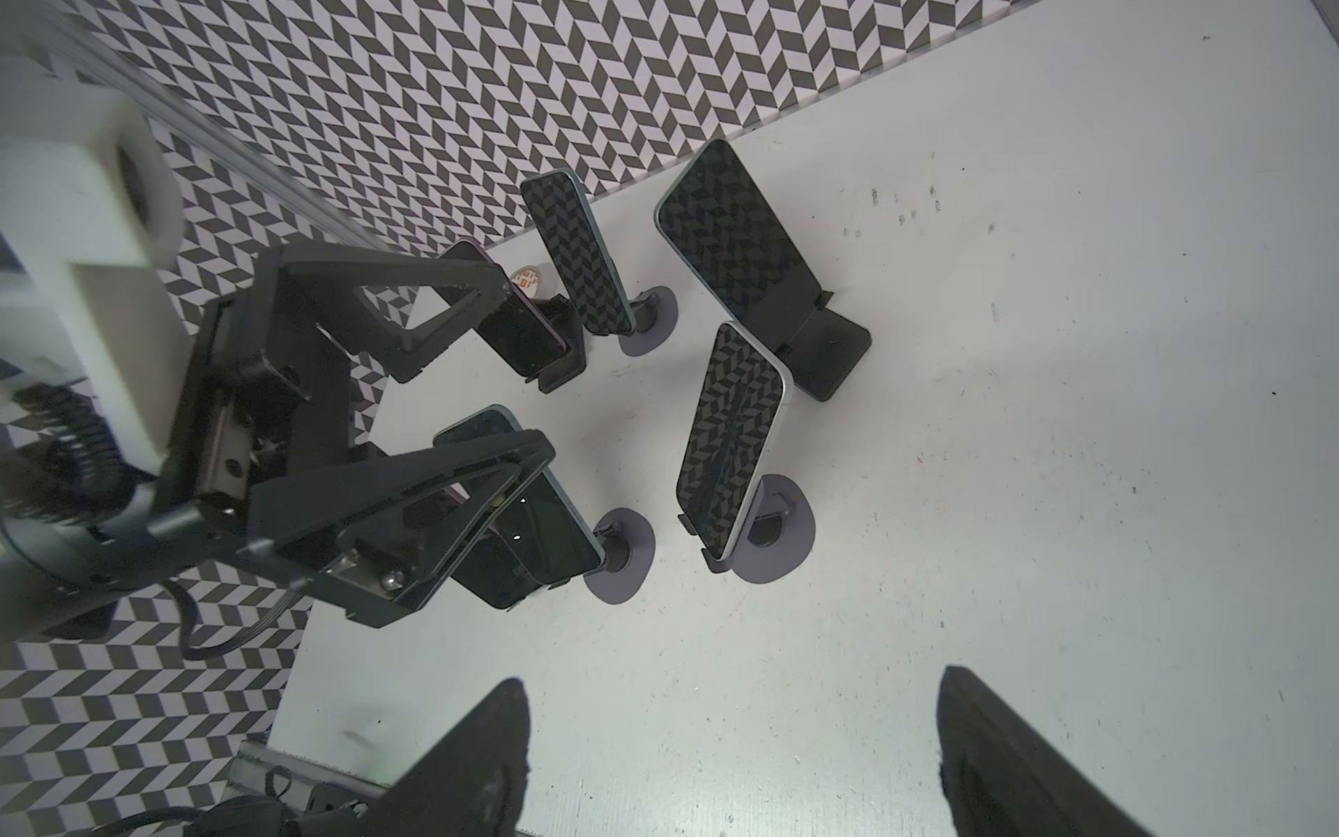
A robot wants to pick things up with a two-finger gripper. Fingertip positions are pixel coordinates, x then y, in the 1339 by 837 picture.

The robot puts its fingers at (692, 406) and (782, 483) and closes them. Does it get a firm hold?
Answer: Yes

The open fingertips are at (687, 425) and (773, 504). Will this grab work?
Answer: Yes

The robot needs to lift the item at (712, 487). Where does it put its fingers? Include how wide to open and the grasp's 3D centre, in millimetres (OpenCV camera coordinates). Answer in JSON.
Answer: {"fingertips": [[686, 421], [778, 499]], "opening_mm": 90, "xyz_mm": [11, 13, 308]}

